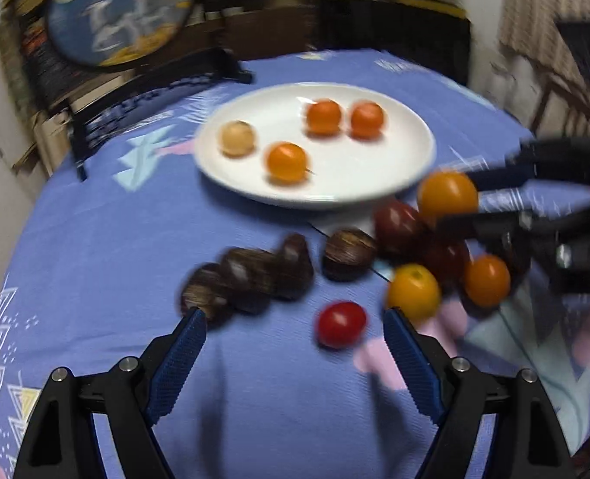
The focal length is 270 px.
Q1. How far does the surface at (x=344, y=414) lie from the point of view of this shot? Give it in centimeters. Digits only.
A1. 12.2

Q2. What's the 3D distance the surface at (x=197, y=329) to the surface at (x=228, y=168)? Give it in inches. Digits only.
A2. 7.5

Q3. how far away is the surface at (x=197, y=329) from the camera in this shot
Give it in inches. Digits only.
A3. 3.9

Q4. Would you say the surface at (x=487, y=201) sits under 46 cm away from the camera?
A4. Yes

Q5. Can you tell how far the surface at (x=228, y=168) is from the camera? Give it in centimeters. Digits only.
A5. 25.4

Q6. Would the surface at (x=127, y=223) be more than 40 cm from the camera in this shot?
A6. No

